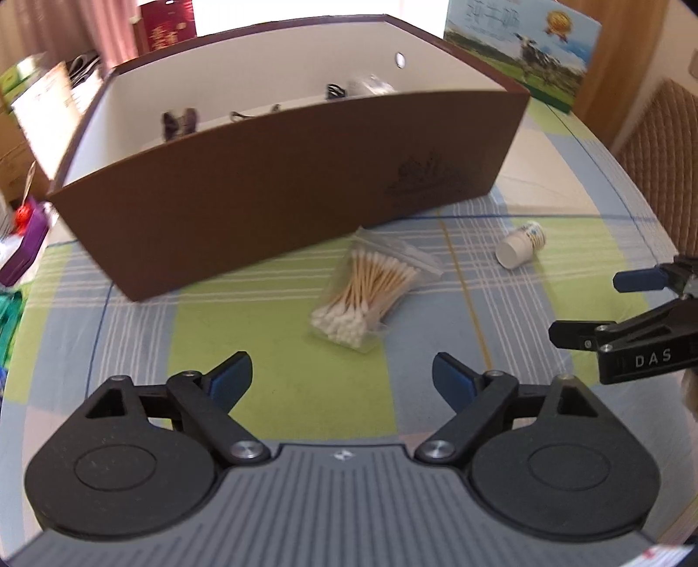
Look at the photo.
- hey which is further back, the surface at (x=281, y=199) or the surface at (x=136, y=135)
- the surface at (x=136, y=135)
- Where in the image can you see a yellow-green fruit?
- not in view
